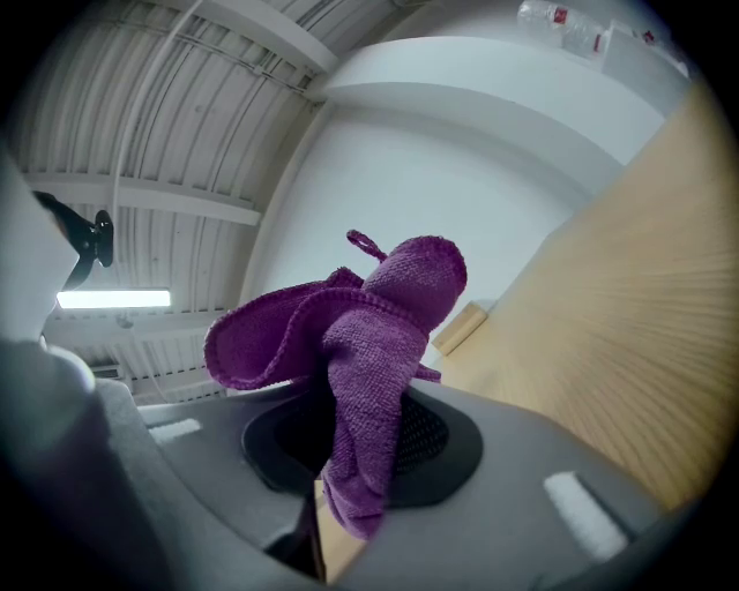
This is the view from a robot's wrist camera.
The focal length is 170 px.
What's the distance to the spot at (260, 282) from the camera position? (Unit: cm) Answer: 175.5
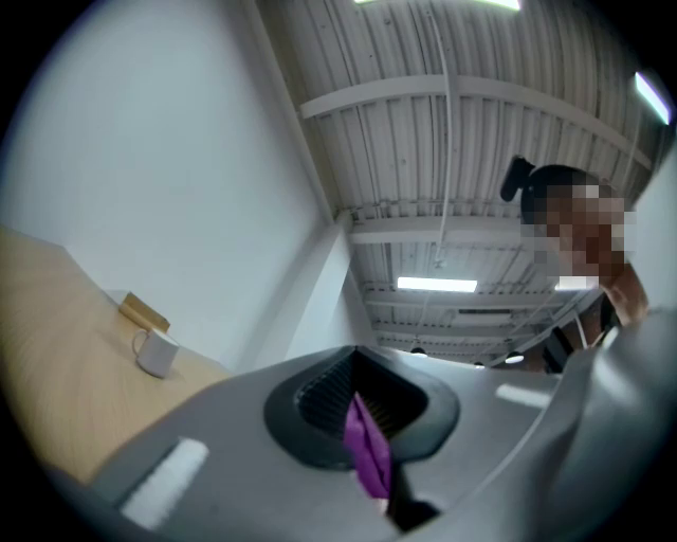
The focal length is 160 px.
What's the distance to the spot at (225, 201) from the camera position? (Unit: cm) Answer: 79.3
